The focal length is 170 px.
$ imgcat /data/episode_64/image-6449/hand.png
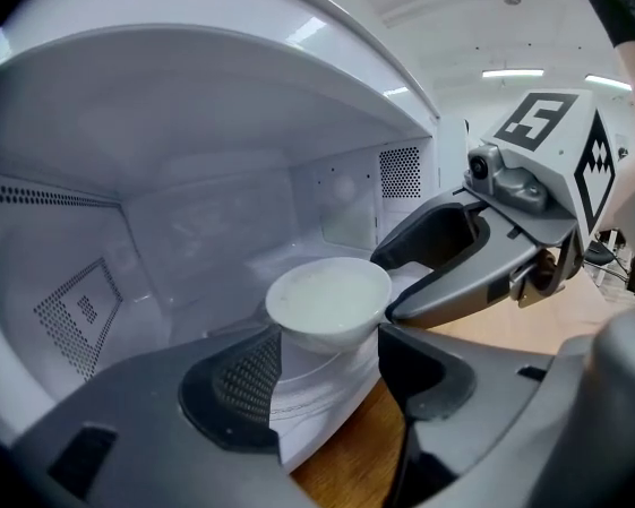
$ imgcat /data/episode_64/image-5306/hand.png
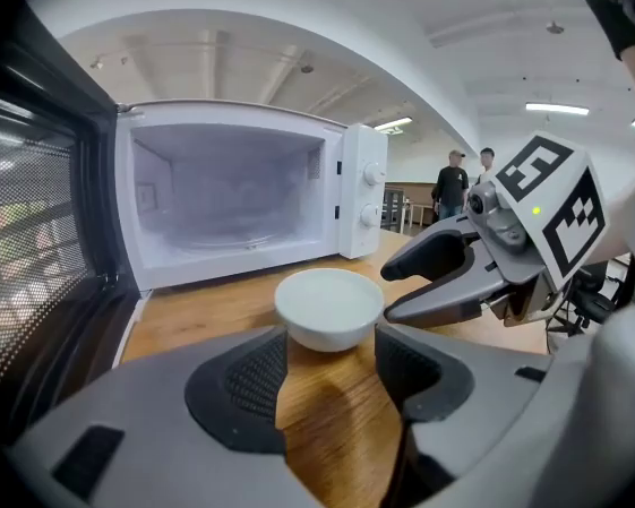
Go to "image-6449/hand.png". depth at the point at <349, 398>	98mm
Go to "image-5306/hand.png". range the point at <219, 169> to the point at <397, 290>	493mm
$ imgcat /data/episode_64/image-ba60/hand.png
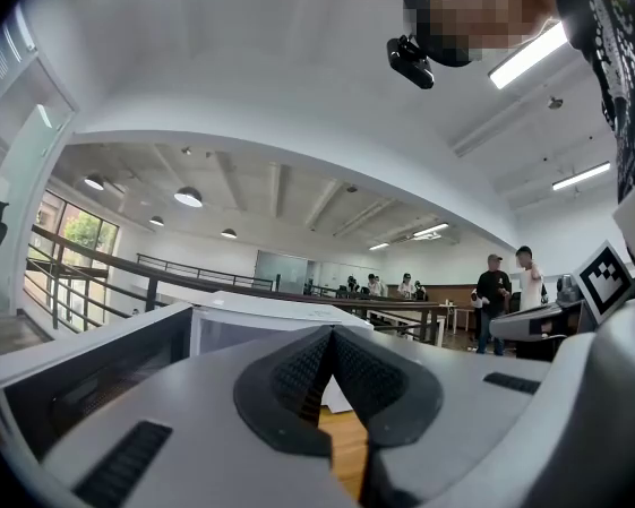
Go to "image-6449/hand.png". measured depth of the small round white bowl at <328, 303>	105mm
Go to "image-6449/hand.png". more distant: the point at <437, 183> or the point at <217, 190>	The point at <217, 190>
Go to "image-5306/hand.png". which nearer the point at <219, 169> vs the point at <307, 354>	The point at <307, 354>
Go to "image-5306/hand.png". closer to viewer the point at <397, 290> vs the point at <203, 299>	The point at <203, 299>
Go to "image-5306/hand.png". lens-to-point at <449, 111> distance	1651mm
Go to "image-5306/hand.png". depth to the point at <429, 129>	3335mm
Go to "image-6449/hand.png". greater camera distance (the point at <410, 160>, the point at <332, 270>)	The point at <410, 160>
